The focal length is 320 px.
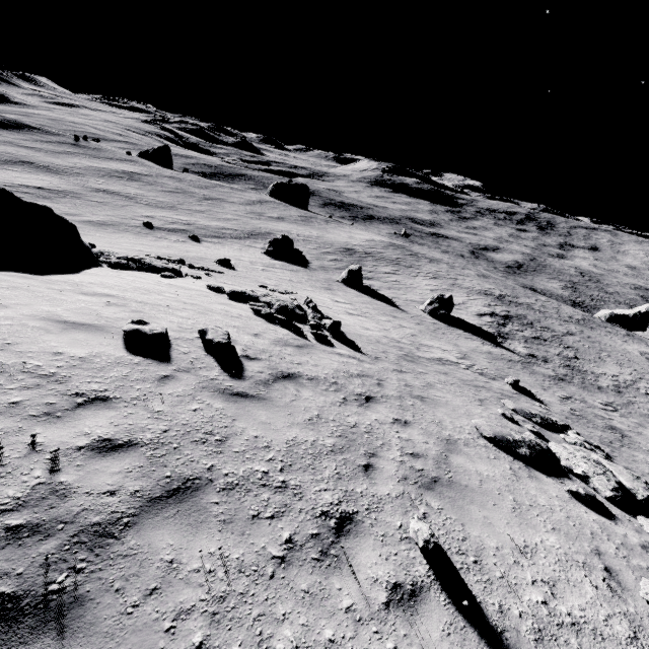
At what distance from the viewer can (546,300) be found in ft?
165

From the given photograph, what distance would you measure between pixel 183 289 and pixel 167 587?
11.7 metres

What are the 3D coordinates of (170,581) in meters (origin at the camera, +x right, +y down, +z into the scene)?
(-1.48, 2.48, 3.13)

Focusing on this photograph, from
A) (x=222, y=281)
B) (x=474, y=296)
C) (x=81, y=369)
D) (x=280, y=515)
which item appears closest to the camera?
(x=280, y=515)

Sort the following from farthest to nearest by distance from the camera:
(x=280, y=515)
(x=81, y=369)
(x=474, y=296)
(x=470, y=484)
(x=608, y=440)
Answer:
(x=474, y=296) > (x=608, y=440) > (x=470, y=484) > (x=81, y=369) > (x=280, y=515)

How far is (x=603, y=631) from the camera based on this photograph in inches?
164

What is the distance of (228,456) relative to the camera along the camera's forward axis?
4844mm

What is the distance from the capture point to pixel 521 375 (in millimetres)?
20047

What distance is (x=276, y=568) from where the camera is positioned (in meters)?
3.60

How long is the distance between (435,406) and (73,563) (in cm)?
883

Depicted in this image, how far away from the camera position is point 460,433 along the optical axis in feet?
27.7

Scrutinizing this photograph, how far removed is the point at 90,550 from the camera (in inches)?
123

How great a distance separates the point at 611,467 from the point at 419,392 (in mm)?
5302

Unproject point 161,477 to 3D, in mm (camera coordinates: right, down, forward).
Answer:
(-2073, 1944, 4133)

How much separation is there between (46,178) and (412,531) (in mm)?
69983

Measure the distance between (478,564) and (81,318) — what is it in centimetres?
890

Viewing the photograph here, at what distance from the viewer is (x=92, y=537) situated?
3238 mm

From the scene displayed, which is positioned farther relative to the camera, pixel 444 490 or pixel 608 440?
pixel 608 440

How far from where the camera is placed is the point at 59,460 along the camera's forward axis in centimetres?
385

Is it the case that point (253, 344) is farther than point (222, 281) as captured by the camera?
No

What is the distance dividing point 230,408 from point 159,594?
3.14 m

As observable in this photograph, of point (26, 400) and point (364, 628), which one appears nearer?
point (364, 628)

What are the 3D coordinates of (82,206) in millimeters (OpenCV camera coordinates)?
(-30674, -14983, 41156)
